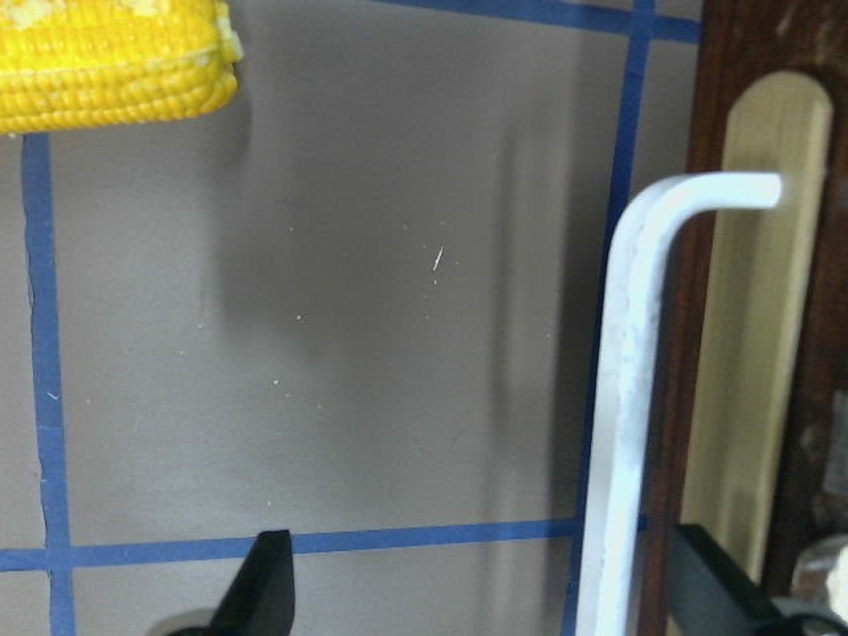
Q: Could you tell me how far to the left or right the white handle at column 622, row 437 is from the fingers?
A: 3.2 centimetres right.
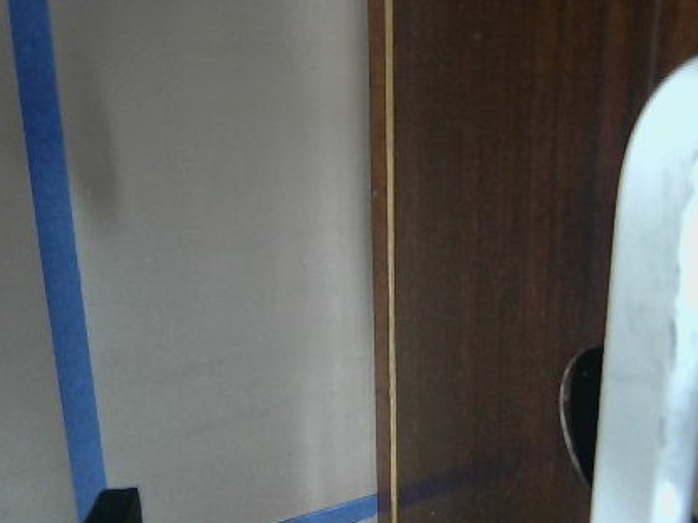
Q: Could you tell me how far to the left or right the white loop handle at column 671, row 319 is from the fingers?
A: 4.1 centimetres right.
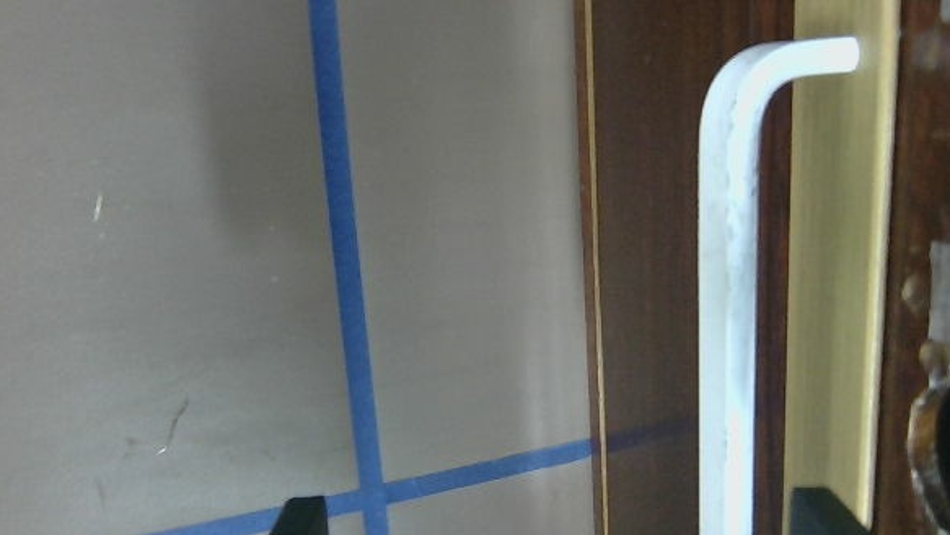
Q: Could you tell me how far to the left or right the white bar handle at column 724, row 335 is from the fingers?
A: 4.0 centimetres right.
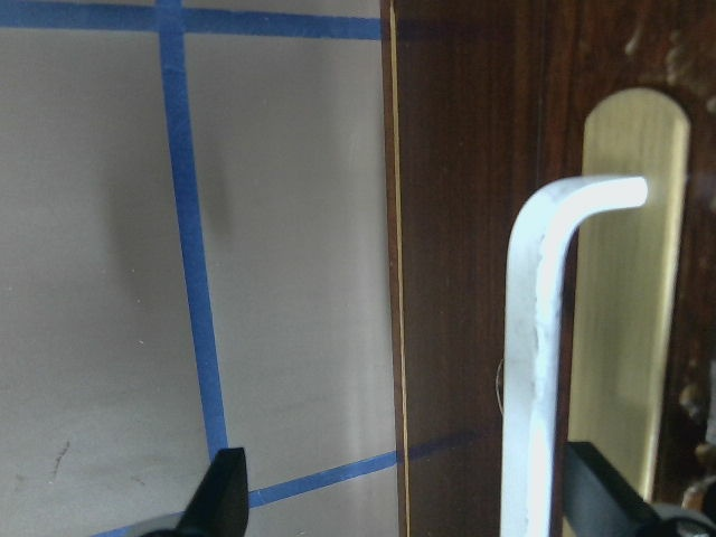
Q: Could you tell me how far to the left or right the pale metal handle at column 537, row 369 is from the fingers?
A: 3.2 centimetres right.
